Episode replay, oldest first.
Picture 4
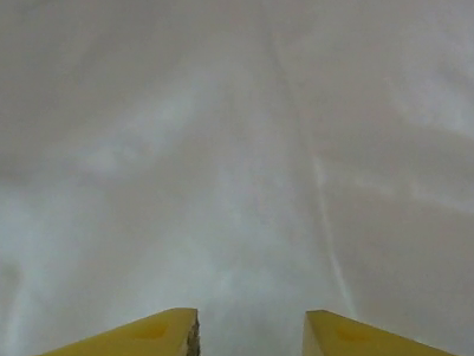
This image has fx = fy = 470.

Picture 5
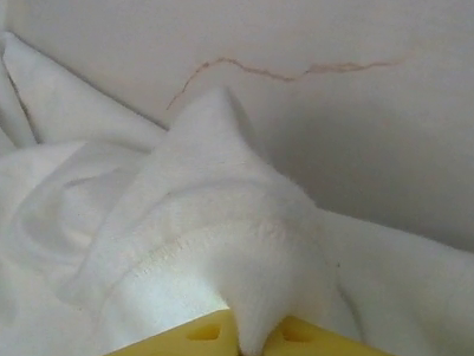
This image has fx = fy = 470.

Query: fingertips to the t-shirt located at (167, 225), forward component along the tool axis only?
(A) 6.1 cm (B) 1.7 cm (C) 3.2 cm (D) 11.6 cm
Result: (B)
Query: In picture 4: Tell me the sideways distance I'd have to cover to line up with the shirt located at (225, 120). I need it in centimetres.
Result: left: 0.9 cm
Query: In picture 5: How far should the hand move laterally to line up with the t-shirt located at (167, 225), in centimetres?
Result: left: 1.9 cm
